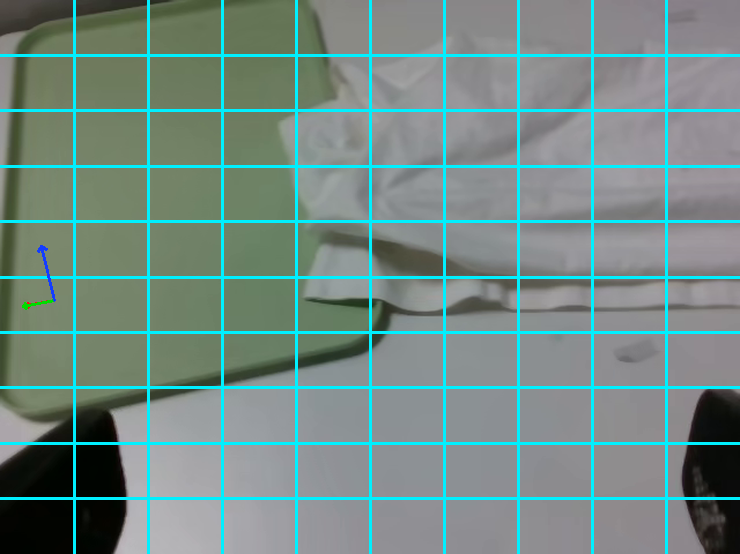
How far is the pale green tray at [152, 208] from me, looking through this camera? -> Around 20.3in.
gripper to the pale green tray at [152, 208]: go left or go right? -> From what I can see, left.
